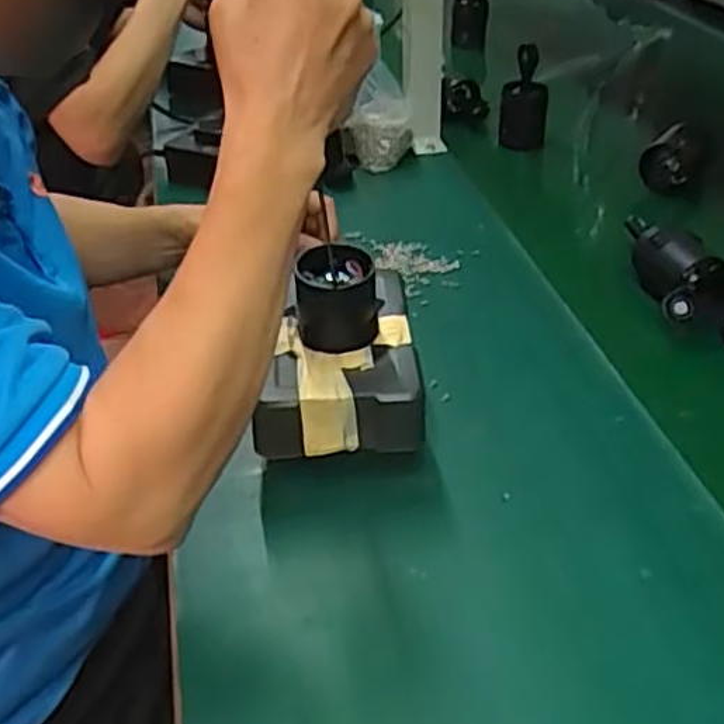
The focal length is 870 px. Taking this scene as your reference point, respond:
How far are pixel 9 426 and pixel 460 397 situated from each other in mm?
353

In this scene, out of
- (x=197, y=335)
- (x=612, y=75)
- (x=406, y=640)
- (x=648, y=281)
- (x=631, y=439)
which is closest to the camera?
(x=197, y=335)

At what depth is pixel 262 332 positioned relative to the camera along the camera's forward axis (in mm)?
445

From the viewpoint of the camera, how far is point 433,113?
3.534 feet

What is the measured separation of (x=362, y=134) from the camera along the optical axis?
1008 mm

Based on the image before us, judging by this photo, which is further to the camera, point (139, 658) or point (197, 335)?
point (139, 658)

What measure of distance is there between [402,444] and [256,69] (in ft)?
0.89

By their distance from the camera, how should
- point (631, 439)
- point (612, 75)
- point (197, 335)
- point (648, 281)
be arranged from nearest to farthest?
point (197, 335) < point (631, 439) < point (648, 281) < point (612, 75)

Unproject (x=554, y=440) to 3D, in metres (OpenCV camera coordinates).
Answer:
(0.137, 0.055, 0.632)

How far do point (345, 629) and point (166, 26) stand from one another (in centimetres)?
80.3

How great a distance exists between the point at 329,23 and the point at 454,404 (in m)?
0.34

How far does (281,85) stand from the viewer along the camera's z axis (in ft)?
1.39

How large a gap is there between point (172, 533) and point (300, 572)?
0.10m

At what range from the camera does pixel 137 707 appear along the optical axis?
667mm

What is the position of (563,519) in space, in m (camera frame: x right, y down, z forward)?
(0.128, 0.099, 0.569)

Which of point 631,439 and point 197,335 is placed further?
point 631,439

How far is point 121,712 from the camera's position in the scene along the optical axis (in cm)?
66.4

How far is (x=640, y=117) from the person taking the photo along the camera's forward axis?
2.14 m

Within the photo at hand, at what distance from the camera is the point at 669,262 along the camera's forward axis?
76.3 centimetres

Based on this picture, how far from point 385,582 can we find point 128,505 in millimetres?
172

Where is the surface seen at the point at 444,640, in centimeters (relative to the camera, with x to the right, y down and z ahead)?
(4.6, 15.3, 49.8)

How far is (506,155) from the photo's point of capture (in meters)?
1.09
